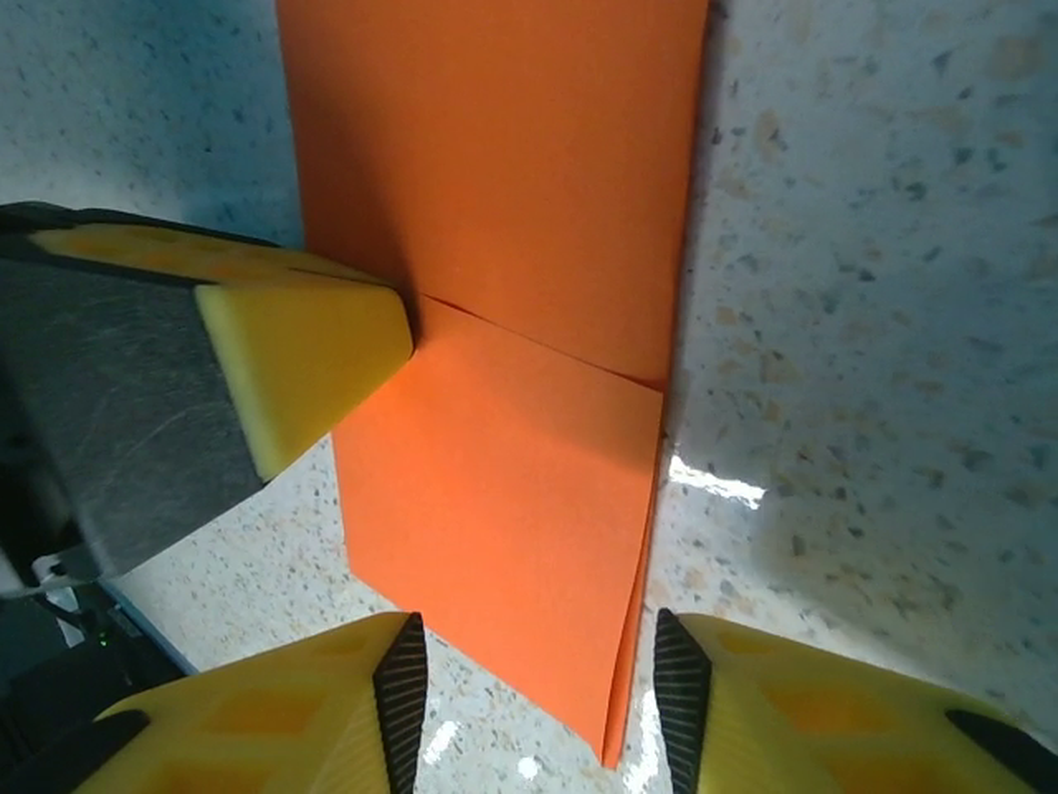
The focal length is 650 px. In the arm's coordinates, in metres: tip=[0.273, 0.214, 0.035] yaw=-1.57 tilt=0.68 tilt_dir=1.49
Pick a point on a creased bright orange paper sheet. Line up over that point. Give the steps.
Creased bright orange paper sheet: at (493, 148)
Where the gripper would land: (643, 549)
Gap right in the image ≈ -0.031 m
Gap up in the image ≈ 0.065 m
Image right, in the arm's axes = (cos(yaw), sin(yaw)) = (cos(-1.57), sin(-1.57)) = (0.001, -1.000)
Image up, in the arm's axes = (-sin(yaw), cos(yaw)) = (1.000, 0.001)
Move = gap right × image right + gap up × image up = -0.031 × (0.001, -1.000) + 0.065 × (1.000, 0.001) = (0.065, 0.031) m
Target = tip + move = (0.273, 0.214) + (0.065, 0.031) = (0.338, 0.245) m
Distance to move = √(0.065² + 0.031²) = 0.072 m
Lined up to begin with (within 0.02 m)? 0.072 ≥ 0.02, so no
